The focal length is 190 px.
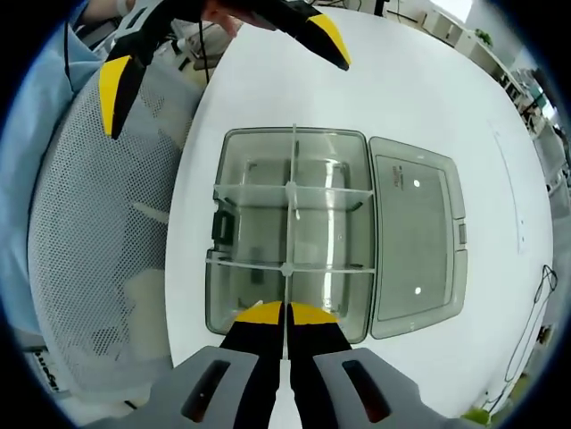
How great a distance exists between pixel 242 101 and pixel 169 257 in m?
0.206

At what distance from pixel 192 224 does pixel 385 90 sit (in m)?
0.304

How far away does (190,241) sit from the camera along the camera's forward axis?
0.173 metres

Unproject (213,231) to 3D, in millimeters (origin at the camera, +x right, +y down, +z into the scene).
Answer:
(-53, 9, 131)

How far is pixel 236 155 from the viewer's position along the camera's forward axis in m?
0.159

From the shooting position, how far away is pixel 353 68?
0.681ft

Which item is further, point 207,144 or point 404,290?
point 207,144

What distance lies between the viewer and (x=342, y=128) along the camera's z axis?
7.29 inches

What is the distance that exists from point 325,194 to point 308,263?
6.4cm

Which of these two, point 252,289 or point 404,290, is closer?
point 404,290

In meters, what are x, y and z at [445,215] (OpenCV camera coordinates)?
(0.156, -0.003, 0.136)

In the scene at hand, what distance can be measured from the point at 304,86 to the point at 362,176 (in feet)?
0.509

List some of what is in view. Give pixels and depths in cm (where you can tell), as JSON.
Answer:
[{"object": "box", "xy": [208, 295], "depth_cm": 11.7}, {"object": "clear divider", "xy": [287, 214]}]

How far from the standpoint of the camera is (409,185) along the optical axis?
14.1 centimetres

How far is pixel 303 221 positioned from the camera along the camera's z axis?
0.168 metres

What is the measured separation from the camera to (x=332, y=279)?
0.512 feet

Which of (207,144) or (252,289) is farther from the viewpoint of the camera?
(207,144)

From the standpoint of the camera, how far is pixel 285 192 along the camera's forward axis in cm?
13.3
